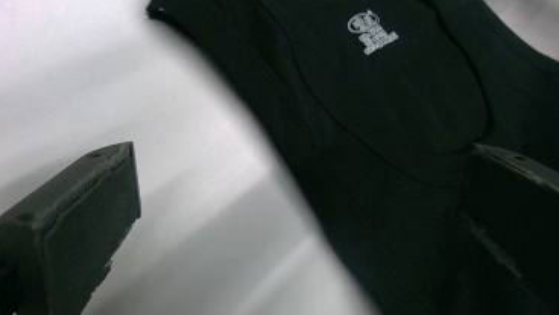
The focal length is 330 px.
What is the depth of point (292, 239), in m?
0.12
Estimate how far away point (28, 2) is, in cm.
12.6
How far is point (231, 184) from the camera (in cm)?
12.4
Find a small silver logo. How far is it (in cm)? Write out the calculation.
Position in the image: (371, 32)
Endpoints: (360, 14), (383, 46)
Size in the image = sqrt((383 - 360)^2 + (46 - 14)^2) = 39 px
True size ≈ 2.2 cm
Depth = focal length * true size / size in the image = 330 * 2.2 / 39 = 18.6 cm
